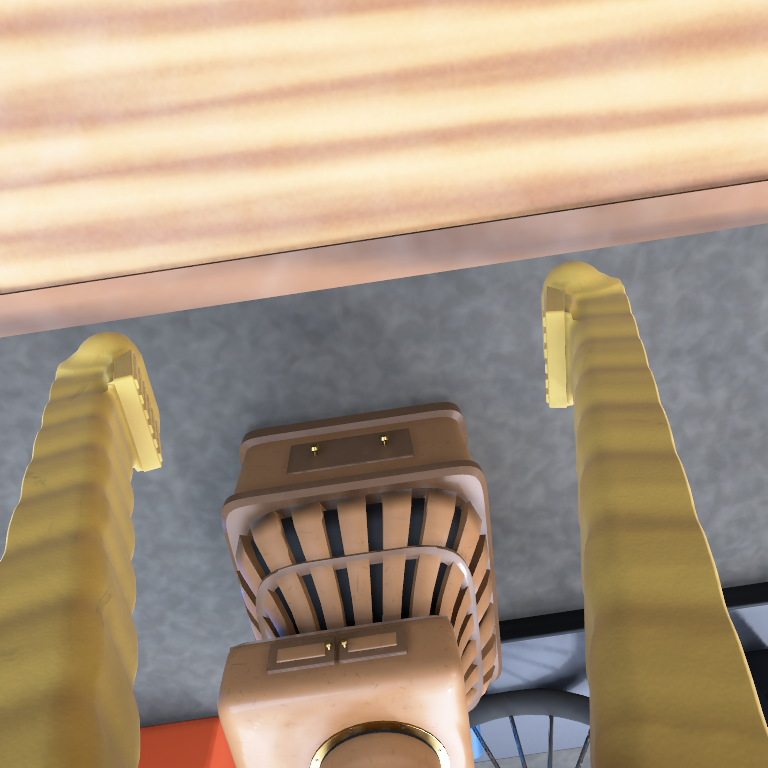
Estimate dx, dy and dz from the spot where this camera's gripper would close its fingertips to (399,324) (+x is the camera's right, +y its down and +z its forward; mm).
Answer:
(48, -121, 1193)

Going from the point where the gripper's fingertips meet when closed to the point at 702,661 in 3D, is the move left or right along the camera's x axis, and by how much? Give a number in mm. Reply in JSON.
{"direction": "right", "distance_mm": 51}

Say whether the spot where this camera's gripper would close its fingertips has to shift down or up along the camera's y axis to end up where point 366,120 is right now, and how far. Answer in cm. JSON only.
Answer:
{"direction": "up", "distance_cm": 16.3}

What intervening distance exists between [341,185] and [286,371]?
1.040 meters

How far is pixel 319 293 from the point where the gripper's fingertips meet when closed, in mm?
1177

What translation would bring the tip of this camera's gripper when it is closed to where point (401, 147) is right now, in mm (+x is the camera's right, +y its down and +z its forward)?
(26, -148, 199)

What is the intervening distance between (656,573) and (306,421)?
4.720 feet

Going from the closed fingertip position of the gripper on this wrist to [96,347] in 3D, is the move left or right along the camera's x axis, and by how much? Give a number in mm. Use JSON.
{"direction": "left", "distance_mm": 81}

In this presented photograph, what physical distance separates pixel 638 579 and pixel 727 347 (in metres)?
1.607

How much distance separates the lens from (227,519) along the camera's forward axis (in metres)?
1.204

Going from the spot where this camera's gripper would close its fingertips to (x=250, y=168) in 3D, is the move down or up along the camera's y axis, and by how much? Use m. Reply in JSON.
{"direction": "up", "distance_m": 0.133}

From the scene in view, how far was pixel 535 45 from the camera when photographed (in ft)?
1.351

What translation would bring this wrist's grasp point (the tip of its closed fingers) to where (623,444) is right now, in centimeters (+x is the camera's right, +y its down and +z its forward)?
(5.9, 2.4, -11.1)

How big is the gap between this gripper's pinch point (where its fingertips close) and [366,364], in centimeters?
122.8

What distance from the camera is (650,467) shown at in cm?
11.2

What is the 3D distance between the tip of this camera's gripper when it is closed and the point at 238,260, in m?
0.246

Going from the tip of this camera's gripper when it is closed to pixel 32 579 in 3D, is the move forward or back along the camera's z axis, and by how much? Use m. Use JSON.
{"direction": "back", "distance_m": 0.126}

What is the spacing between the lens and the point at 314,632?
3.283ft

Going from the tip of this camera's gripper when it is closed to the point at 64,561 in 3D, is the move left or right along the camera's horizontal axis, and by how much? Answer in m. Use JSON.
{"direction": "left", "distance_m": 0.042}

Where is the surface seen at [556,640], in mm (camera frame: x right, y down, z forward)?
(467, 694, 1722)
